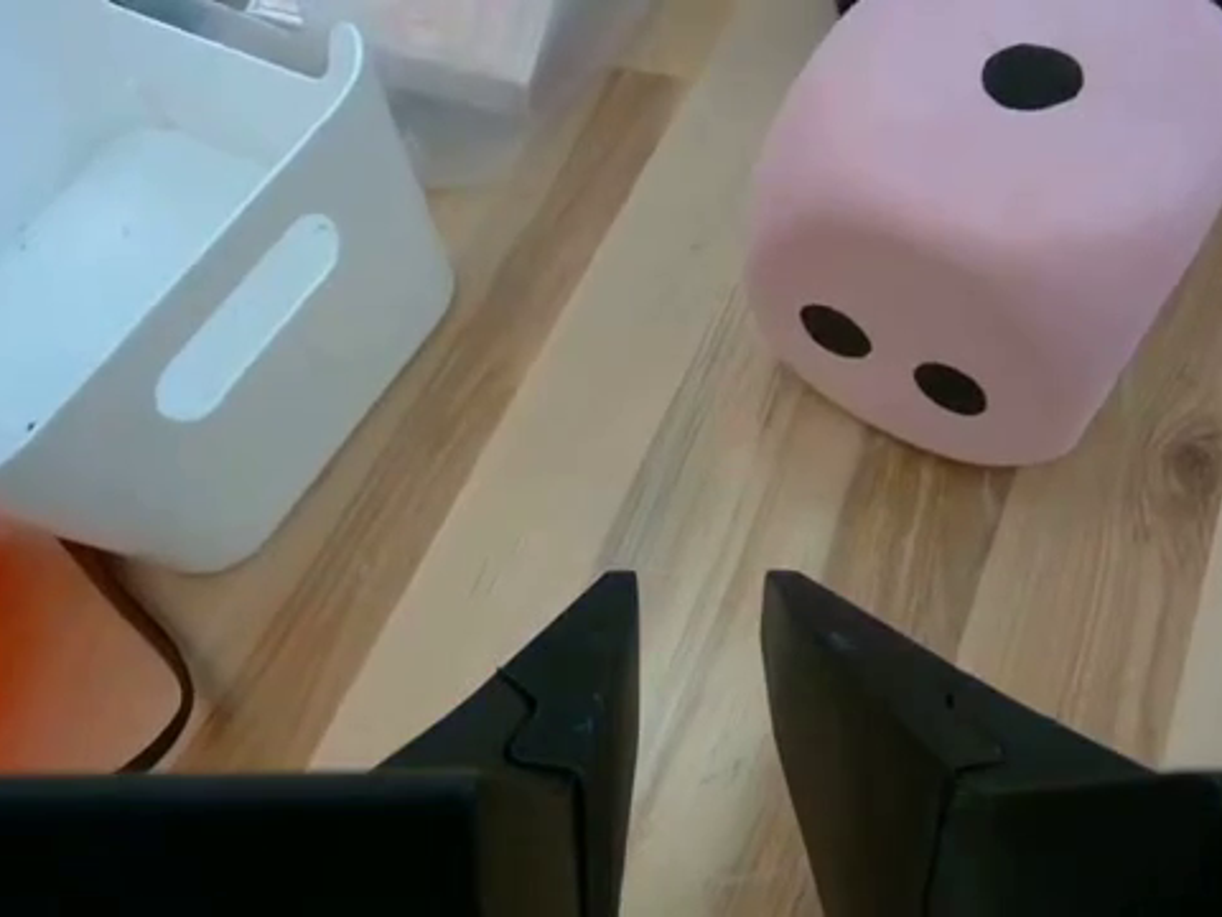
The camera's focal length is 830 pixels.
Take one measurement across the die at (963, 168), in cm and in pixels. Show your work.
True size ~ 7.9 cm
Endpoints: (801, 75), (1171, 289)
Apparent size = sqrt((1171 - 801)**2 + (289 - 75)**2) = 427 px
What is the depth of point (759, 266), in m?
0.183
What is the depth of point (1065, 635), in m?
0.183
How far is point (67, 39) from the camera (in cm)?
27.8
